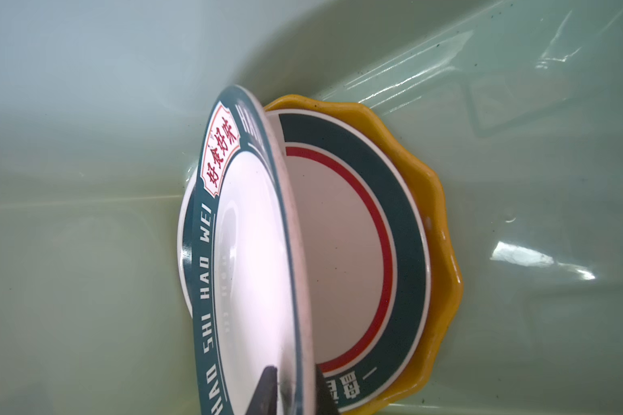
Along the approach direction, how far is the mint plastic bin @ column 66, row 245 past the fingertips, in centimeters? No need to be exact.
Close to 8 cm.
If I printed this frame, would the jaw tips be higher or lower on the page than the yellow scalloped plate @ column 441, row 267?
The jaw tips are lower in the frame.
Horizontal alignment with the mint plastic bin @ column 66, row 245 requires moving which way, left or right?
Hmm, left.
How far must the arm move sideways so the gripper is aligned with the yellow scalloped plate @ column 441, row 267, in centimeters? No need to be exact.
From here, 8 cm right.
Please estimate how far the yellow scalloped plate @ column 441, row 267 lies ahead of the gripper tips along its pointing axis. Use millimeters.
49 mm along the approach axis.
